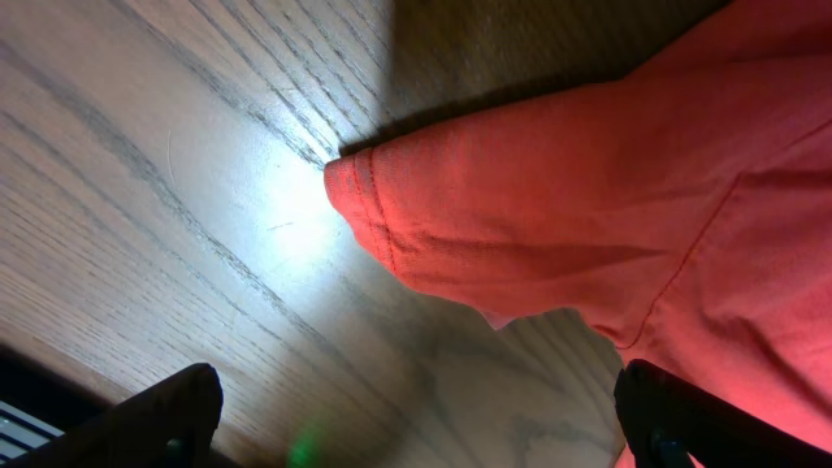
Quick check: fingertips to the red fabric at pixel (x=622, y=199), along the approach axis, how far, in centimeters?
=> Approximately 7 cm.
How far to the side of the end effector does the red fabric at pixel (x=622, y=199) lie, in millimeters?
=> It comes to 76 mm to the right.
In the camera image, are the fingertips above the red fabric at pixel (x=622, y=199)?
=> No.
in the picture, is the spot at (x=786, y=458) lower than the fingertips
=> Yes.
